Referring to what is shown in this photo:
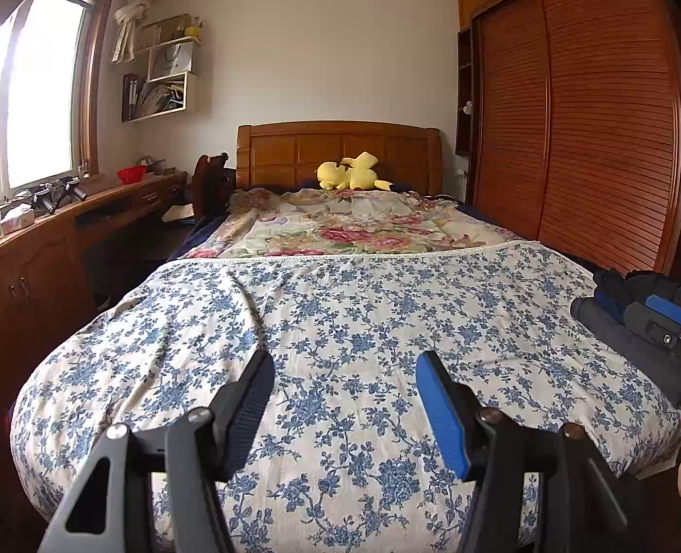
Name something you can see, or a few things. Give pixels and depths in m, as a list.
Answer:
- blue-flowered bedspread [350, 316]: 0.654 m

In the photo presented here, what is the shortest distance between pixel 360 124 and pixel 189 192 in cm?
128.6

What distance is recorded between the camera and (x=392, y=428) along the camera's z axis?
0.359 meters

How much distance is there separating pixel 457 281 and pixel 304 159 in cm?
150.6

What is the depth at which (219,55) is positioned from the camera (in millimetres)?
1626

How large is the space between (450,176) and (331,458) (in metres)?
2.287

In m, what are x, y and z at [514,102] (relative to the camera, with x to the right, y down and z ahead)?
(0.927, -0.938, 1.198)

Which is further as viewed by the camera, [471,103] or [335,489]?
[471,103]

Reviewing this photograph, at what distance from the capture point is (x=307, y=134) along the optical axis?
6.248ft

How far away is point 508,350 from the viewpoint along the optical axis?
51.3cm

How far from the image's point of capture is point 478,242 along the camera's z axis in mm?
1085

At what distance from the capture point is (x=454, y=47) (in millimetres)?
1718

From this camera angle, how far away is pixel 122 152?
157.4 centimetres

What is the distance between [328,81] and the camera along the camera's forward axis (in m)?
1.817

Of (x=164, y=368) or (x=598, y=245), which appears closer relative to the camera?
(x=164, y=368)

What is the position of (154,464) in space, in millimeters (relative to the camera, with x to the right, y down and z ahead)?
(-55, 54, 61)

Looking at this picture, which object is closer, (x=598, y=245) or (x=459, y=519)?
(x=459, y=519)

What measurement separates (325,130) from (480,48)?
1239 mm
